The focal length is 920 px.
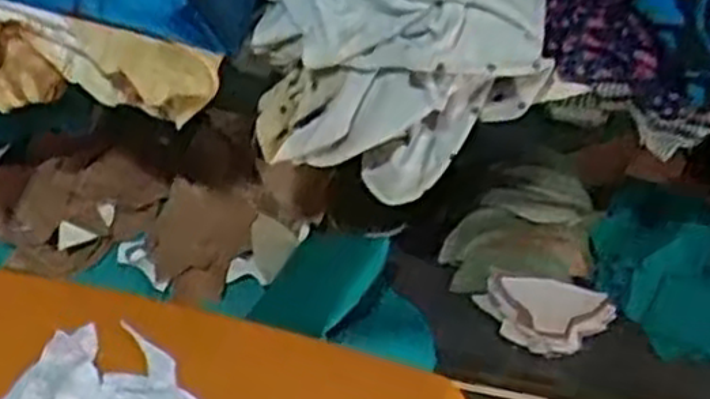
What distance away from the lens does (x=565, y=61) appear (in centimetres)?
63.7

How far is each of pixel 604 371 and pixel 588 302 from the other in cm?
5.9

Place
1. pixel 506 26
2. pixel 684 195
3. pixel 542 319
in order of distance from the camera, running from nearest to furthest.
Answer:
pixel 506 26 → pixel 542 319 → pixel 684 195

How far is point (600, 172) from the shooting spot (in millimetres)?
969

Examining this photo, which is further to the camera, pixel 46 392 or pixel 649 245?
pixel 649 245

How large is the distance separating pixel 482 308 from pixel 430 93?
10.66 inches

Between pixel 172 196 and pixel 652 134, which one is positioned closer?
pixel 652 134

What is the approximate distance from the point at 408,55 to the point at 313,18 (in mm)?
67

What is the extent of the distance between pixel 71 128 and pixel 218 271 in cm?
21.0

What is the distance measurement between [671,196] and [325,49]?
1.498 ft

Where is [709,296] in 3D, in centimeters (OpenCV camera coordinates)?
(30.4, 8.6, 83.6)

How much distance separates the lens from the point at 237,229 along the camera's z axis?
2.712 feet

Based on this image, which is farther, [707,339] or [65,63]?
[707,339]

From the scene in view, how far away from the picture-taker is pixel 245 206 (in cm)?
82.0

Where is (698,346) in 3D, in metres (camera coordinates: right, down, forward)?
(0.289, 0.127, 0.817)

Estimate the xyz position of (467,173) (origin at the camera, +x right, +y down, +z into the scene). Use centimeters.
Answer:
(9.9, -2.2, 85.7)

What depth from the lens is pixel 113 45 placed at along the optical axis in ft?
2.000

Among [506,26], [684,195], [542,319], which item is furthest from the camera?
[684,195]

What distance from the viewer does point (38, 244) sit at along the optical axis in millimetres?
815

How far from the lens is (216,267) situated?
0.817 metres

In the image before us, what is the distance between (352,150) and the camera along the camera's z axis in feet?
2.118

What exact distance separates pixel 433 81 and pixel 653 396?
36.7 centimetres

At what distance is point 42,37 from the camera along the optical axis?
61.9 centimetres
